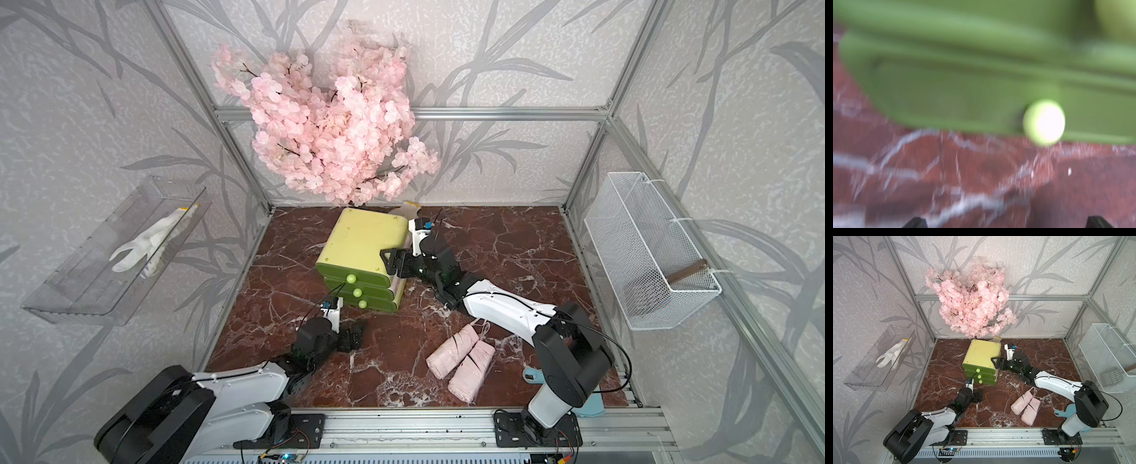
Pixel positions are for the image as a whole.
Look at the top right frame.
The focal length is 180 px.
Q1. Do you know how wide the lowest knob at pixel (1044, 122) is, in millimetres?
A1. Roughly 23 millimetres

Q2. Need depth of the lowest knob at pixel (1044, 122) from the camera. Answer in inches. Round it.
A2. Roughly 4 inches

